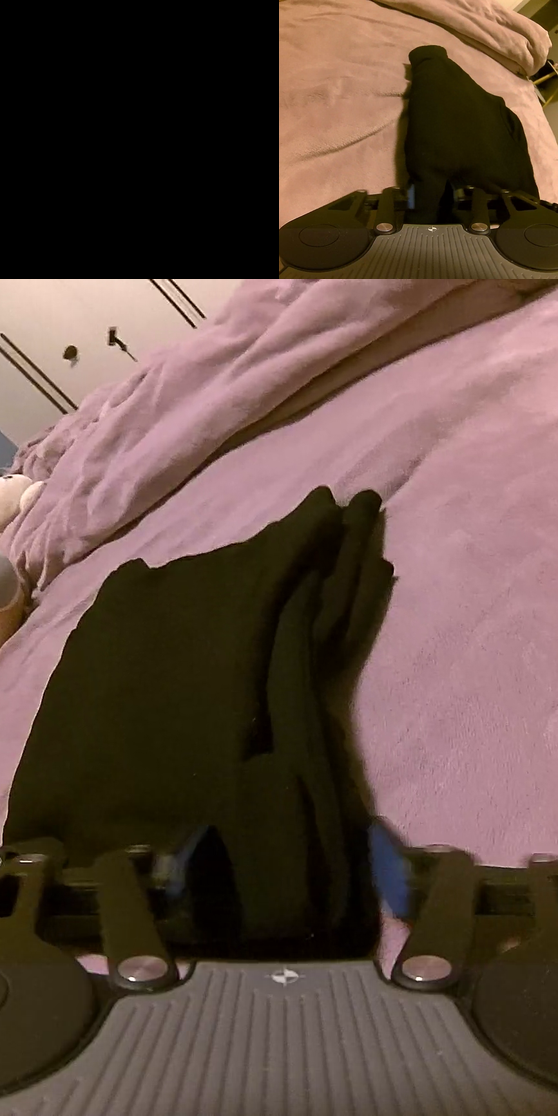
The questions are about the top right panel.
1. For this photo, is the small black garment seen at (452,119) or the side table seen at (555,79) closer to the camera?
the small black garment
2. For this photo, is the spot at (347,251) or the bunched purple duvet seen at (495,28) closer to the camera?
the spot at (347,251)
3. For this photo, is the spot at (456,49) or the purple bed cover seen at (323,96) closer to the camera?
the purple bed cover seen at (323,96)
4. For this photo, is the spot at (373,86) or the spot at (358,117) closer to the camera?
the spot at (358,117)
